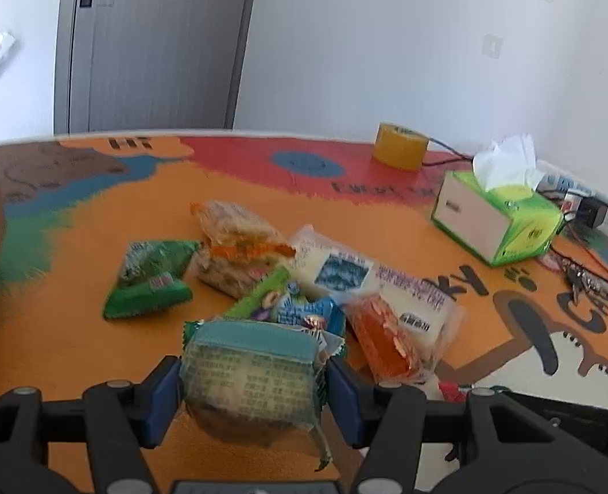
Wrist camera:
**Let me know the depth of the white packet seen at x=352, y=277. [inches]**
10.4

**How far is the green packet seen at x=151, y=280 from me, looking through this camera? [inches]**
8.7

**Is the orange table mat seen at x=76, y=340 or the yellow tape roll seen at x=401, y=145 the nearer one?**
orange table mat

